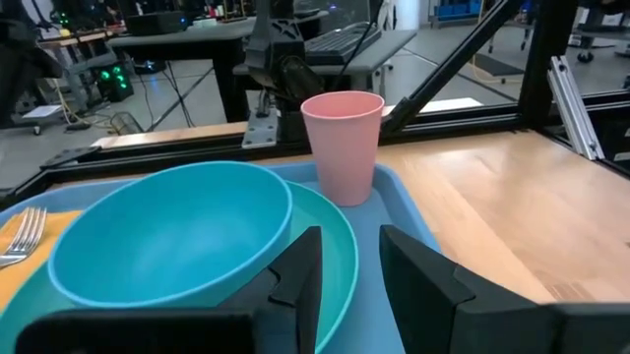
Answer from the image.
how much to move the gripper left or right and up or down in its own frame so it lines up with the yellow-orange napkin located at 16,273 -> 0.282 m to the left, then 0.121 m down
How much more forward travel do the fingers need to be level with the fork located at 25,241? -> 0.179 m
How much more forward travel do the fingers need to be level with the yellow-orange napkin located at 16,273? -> 0.141 m
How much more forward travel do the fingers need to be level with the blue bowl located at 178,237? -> 0.135 m
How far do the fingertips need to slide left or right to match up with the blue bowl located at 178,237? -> 0.126 m to the left
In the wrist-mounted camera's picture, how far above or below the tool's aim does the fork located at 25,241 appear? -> 0.110 m down
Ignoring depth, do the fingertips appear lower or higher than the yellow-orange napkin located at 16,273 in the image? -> higher
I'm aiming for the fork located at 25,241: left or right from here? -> left
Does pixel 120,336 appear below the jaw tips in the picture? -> yes
